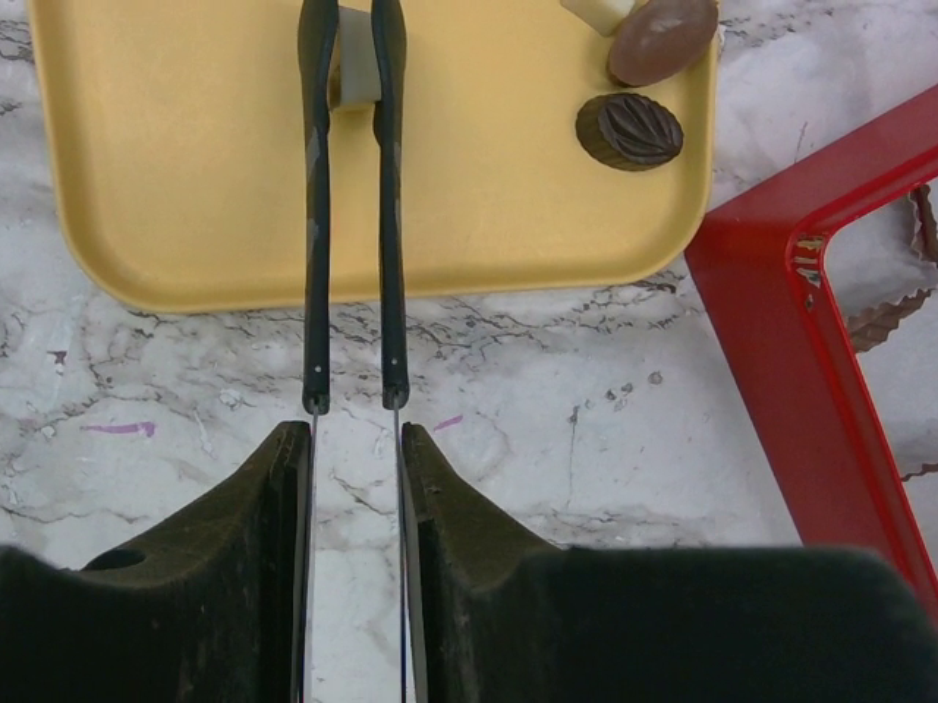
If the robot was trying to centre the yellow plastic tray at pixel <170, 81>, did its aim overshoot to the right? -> yes
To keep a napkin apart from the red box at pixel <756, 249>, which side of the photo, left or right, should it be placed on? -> left
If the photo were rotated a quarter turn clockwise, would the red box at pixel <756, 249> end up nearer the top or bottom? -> bottom
